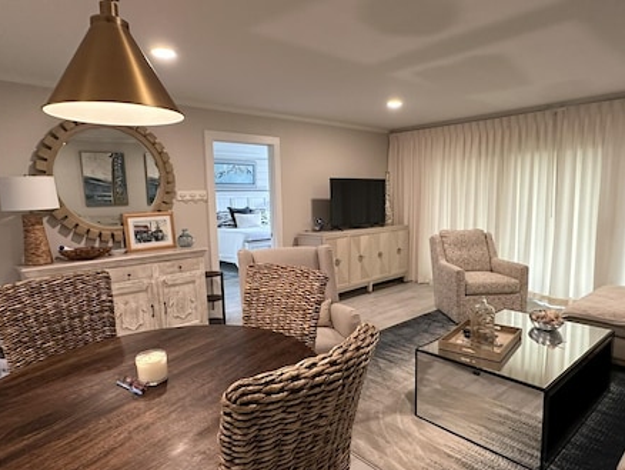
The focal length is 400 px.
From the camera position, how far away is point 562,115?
435 centimetres

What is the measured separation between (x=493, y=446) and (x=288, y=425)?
1.81 metres

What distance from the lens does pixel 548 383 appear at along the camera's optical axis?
1.85 meters

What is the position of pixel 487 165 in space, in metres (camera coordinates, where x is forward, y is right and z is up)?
(5.03, 2.25, 0.88)

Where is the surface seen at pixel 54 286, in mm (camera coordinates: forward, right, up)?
(1735, -1099, -225)

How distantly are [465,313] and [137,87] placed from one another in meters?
3.53

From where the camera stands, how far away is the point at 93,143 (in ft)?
11.6

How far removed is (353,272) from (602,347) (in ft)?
9.69

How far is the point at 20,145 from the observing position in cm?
319

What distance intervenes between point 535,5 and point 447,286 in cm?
261

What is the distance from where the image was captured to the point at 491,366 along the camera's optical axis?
2094 millimetres

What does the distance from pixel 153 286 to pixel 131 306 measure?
23 cm

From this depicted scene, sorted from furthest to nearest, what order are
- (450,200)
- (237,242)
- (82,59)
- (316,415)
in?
(237,242), (450,200), (82,59), (316,415)

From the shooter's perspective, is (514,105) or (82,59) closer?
(82,59)

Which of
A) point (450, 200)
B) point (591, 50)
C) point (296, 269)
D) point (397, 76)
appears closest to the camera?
point (296, 269)

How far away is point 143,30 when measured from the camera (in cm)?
232

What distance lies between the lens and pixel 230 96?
3850 mm

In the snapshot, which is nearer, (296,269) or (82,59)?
(82,59)

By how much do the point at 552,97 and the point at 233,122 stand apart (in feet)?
11.0

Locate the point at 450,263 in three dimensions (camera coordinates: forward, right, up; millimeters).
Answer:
(4197, 1491, -316)

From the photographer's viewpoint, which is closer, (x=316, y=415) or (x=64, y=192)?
(x=316, y=415)

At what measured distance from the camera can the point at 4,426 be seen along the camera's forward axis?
1.07 metres

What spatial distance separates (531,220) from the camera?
4.71 metres
